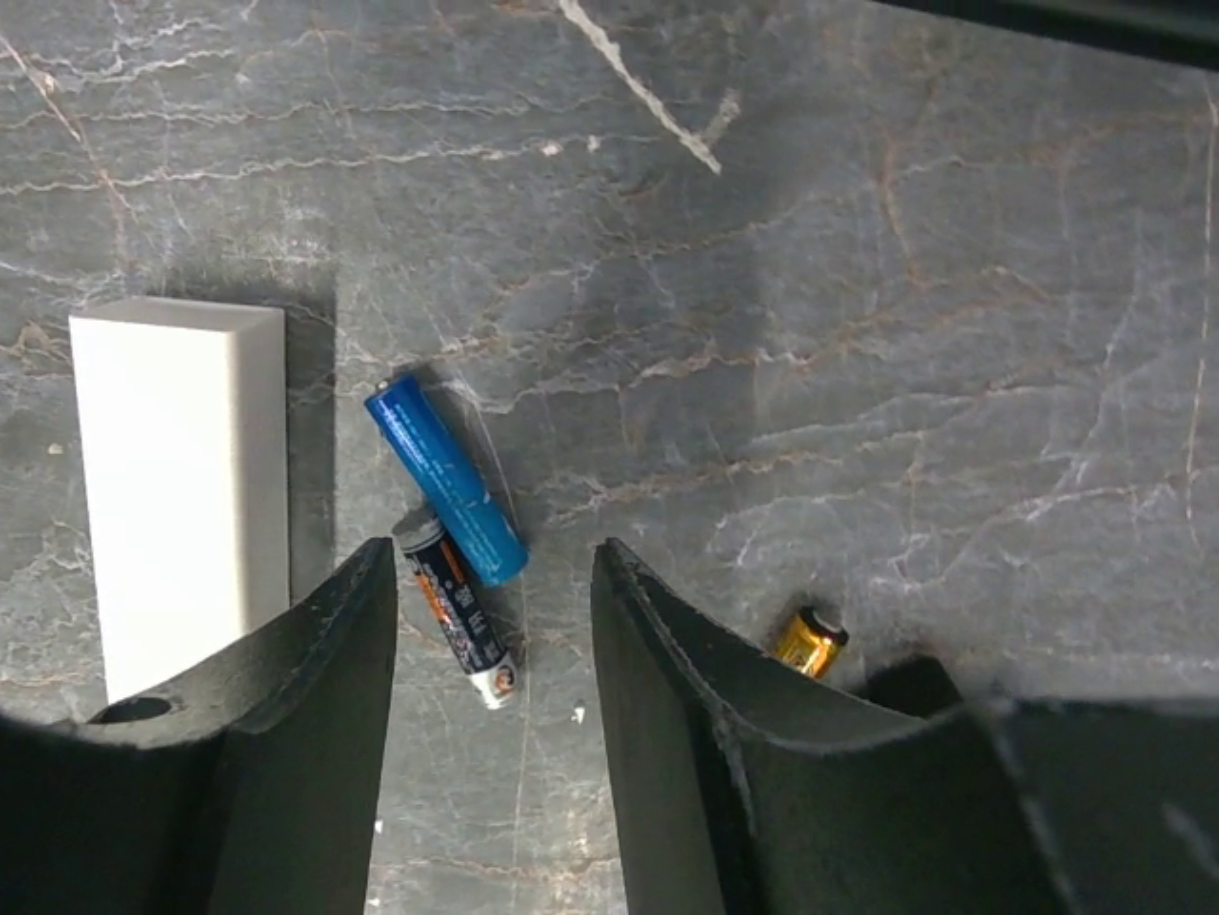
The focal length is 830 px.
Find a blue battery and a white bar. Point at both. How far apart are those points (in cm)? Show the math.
Blue battery: at (448, 477), depth ≈ 14.9 cm
White bar: at (178, 361), depth ≈ 13.1 cm
Gap in the image plane ≈ 4.6 cm
Depth gap = 14.9 − 13.1 = 1.8 cm
Total distance = √(gap in the image plane² + depth gap²) = √(4.6² + 1.8²) = 4.9 cm
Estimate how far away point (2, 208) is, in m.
0.151
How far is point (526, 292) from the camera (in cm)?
14.6
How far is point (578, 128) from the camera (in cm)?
13.6
